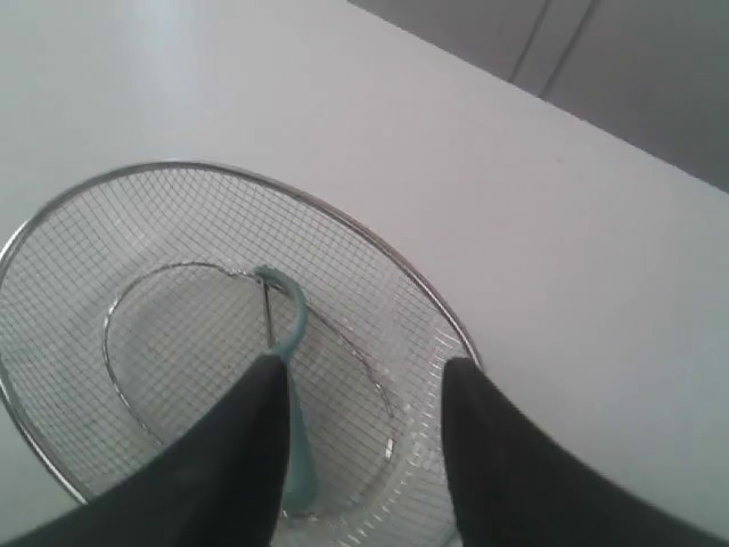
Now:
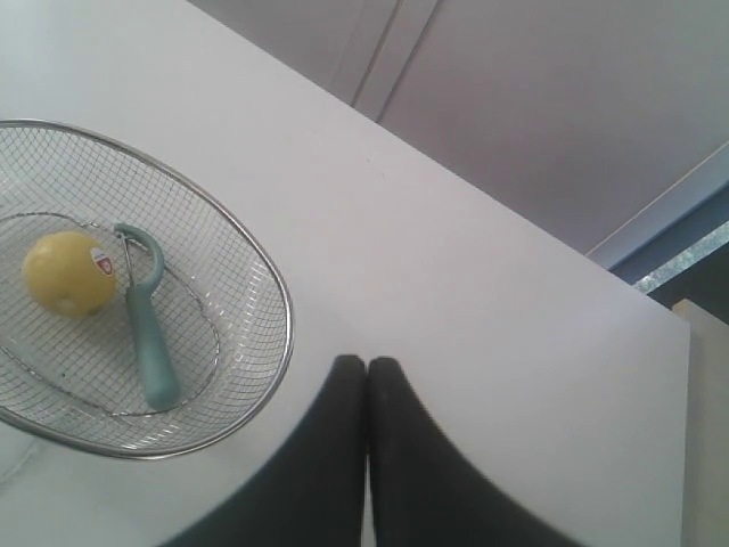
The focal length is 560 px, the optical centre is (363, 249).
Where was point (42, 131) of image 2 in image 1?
[182, 173]
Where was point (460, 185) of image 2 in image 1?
[685, 182]
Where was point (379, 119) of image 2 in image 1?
[546, 92]
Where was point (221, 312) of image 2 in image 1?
[392, 380]
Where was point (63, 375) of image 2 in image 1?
hidden
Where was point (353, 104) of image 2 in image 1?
[513, 79]
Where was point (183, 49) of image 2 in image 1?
[330, 47]
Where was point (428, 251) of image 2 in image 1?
[651, 279]
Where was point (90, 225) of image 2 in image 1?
[240, 273]
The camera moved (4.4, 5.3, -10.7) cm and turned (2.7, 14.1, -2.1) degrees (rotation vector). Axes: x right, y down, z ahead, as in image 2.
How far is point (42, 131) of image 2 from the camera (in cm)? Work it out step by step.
In image 1: (182, 173)
Lens distortion: small
With the camera's turn undone = (182, 173) rotated by (-2.7, -14.1, 2.1) degrees = (18, 182)
Shift in y = 182 - 131 = 51 px
Pixels from centre = 182 - 249 = -67 px
Depth = (focal length * move down - pixels from centre * move ahead) / shift = (560 * 5.3 - (-67) * (-10.7)) / 51 = (2968 - 716.9) / 51 = 2251.1 / 51 = 44.1 cm
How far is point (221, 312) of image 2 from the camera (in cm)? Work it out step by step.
In image 1: (392, 380)
Lens distortion: small
With the camera's turn undone = (392, 380) rotated by (-2.7, -14.1, 2.1) degrees = (247, 409)
Shift in y = 409 - 312 = 97 px
Pixels from centre = 409 - 249 = 160 px
Depth = (focal length * move down - pixels from centre * move ahead) / shift = (560 * 5.3 - 160 * (-10.7)) / 97 = (2968 - (-1712)) / 97 = 4680 / 97 = 48.2 cm
